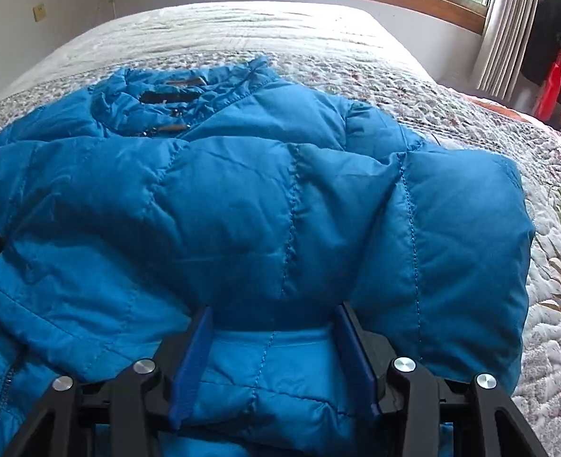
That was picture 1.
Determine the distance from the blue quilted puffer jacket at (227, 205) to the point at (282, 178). About 0.032 m.
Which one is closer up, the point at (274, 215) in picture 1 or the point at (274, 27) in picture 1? Pretty sure it's the point at (274, 215) in picture 1.
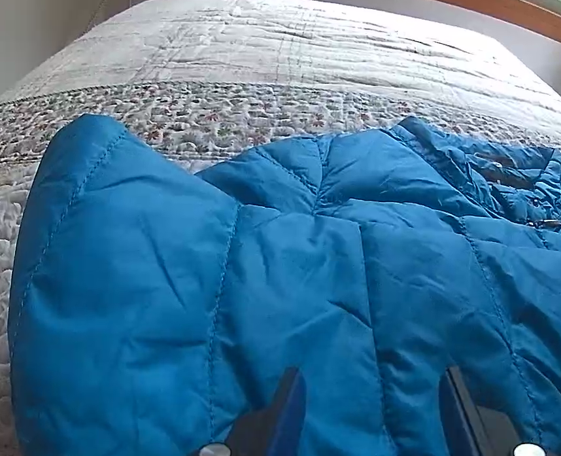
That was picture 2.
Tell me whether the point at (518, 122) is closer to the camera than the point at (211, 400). Nope.
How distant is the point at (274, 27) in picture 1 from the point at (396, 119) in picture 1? That's roughly 0.414 m.
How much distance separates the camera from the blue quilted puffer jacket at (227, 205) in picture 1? It's roughly 0.134 m from the lens.
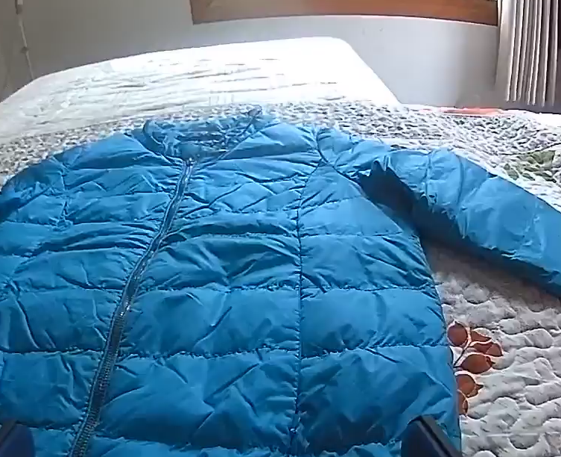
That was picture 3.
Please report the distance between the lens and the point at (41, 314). Its depth is about 0.306 m.
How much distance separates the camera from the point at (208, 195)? The camera is 0.473 m from the point at (208, 195).
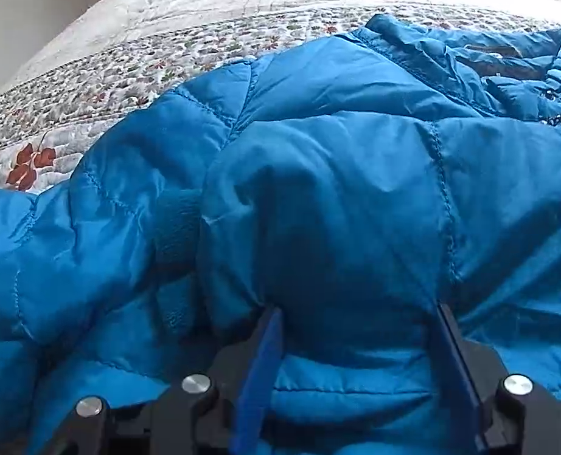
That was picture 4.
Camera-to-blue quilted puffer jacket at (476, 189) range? Depth: 0.122 m.
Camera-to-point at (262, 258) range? That's 0.120 m.
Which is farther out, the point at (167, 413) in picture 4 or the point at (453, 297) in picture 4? Looks like the point at (453, 297) in picture 4.
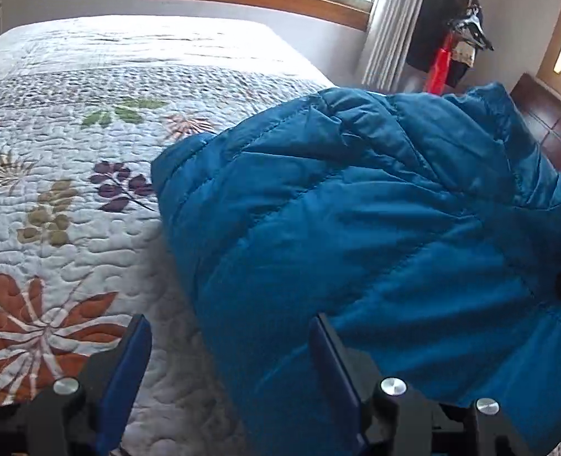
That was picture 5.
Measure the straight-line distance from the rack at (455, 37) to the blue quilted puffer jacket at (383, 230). 2.502 m or so.
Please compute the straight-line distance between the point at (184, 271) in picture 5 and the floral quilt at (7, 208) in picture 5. I get 0.215 m.
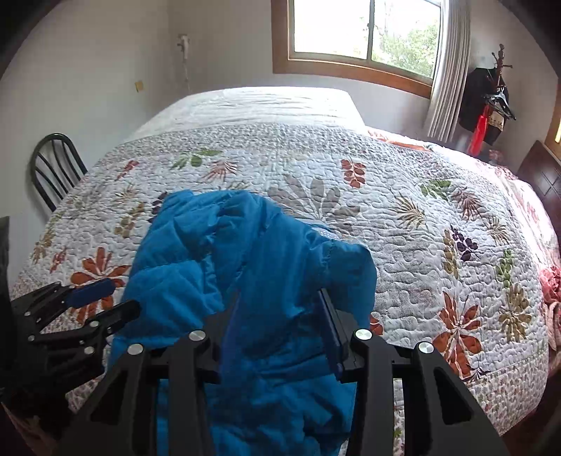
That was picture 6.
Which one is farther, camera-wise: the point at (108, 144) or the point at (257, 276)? The point at (108, 144) lies farther out.
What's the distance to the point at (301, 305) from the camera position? The depth is 0.142 m.
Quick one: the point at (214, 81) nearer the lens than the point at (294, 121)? Nope.
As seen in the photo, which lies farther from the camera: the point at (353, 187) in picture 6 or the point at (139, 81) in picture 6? That would be the point at (139, 81) in picture 6.
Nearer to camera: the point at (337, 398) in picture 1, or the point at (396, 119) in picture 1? The point at (337, 398) in picture 1, by the look of it.
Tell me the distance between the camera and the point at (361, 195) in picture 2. It's 0.264 m away.
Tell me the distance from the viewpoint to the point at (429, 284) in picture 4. It's 0.111 m away.
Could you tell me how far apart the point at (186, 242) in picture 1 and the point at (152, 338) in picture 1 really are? About 0.045 m apart.
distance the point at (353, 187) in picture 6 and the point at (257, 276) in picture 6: 0.299 m
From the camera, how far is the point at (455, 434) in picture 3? Close to 0.218 m.
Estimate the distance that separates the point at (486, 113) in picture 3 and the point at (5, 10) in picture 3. They're about 2.032 m apart.
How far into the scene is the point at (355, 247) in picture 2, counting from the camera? Maybe 0.175 m.
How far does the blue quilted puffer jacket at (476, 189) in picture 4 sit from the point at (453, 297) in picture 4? roughly 0.041 m
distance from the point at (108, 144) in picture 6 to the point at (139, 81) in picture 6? Straight line: 0.600 m.
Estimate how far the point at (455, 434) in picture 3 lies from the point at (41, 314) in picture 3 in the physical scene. It's about 0.295 m.
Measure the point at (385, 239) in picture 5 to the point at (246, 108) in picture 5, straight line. roughly 0.414 m
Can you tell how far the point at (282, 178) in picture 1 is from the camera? It's 0.146 m away.
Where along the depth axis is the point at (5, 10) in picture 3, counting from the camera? About 1.686 m.
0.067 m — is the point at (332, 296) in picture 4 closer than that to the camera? Nope.
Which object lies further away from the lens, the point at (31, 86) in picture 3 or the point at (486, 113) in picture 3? The more distant is the point at (31, 86) in picture 3.
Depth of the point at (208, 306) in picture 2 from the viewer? The depth is 0.146 m.
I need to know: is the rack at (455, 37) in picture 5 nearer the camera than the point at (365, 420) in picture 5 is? Nope.
